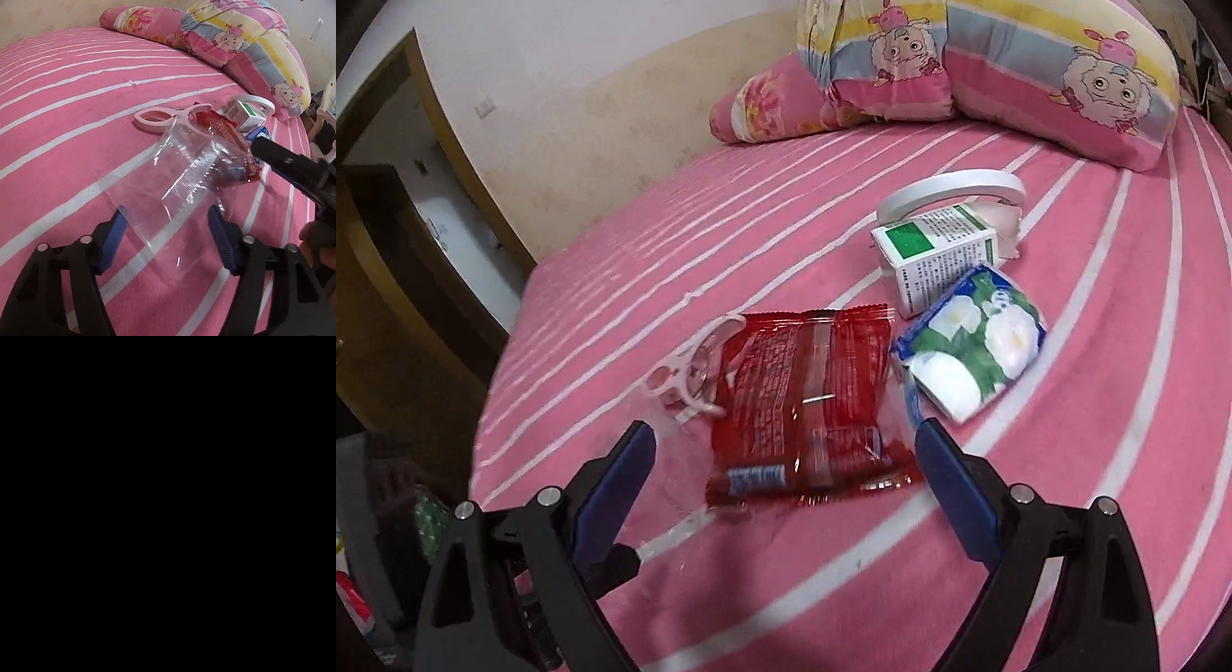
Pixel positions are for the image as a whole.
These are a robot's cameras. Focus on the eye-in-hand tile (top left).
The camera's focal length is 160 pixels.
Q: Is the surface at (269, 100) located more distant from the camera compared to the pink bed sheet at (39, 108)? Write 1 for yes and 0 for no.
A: 1
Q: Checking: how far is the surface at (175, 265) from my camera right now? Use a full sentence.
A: The surface at (175, 265) has a depth from the camera of 0.105 m.
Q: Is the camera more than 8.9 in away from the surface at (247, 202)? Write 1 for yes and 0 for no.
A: 0
